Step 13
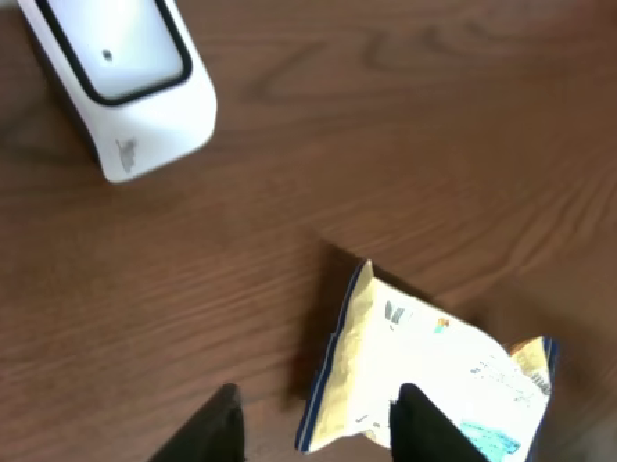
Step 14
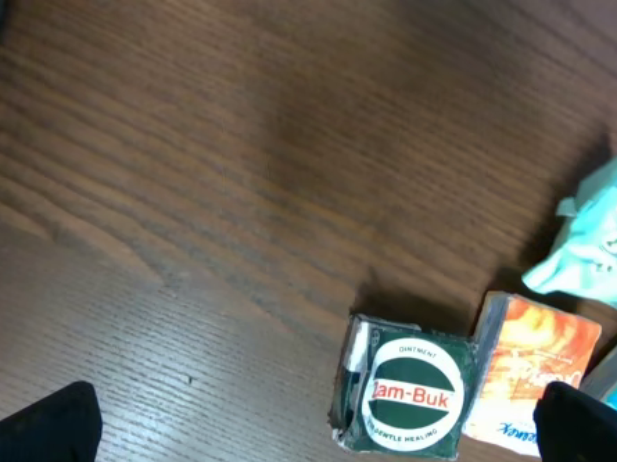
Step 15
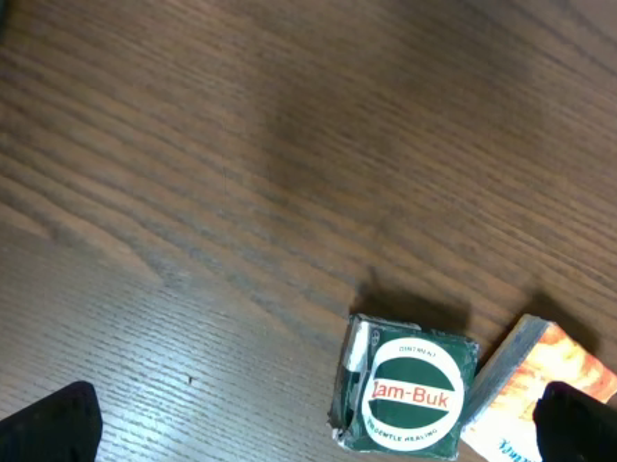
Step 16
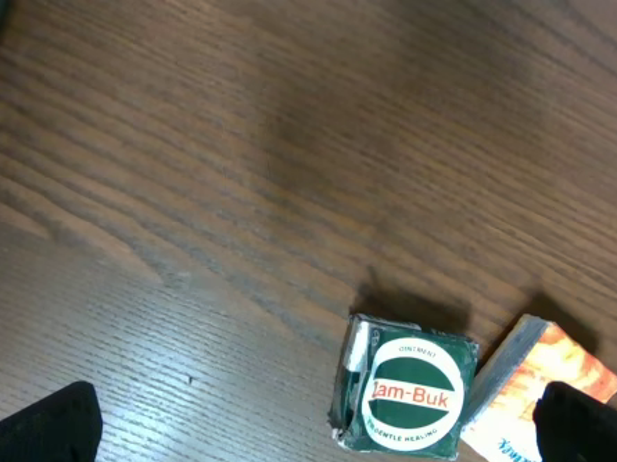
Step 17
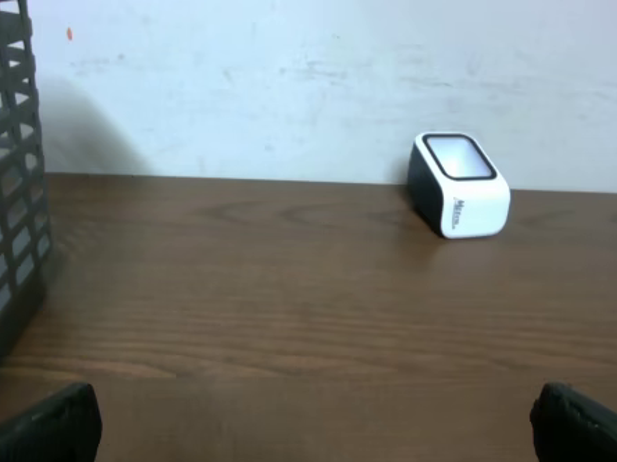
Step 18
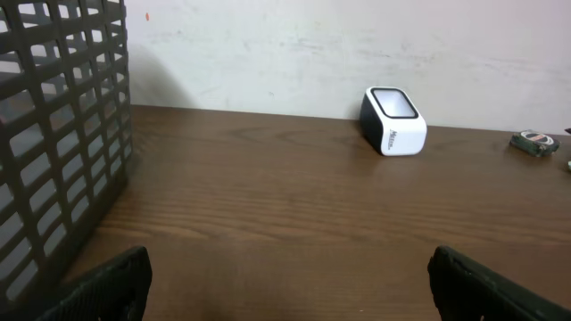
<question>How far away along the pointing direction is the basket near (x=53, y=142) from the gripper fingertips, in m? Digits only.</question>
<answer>0.125</answer>
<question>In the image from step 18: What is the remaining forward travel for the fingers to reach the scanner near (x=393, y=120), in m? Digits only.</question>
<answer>0.393</answer>
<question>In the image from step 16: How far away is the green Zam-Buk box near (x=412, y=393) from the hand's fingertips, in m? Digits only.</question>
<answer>0.133</answer>
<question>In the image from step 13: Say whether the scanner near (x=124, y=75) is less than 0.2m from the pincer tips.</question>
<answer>No.</answer>
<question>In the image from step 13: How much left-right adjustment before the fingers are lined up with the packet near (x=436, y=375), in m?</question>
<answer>right 0.087</answer>
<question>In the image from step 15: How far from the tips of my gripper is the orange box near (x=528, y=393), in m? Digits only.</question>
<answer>0.168</answer>
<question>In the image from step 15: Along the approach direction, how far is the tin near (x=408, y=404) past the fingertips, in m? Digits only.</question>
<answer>0.090</answer>
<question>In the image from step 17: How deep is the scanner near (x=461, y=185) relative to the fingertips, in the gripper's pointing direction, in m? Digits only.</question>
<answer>0.397</answer>
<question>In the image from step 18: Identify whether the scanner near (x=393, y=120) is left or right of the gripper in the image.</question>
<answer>right</answer>
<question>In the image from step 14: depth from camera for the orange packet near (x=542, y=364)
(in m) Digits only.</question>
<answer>0.220</answer>
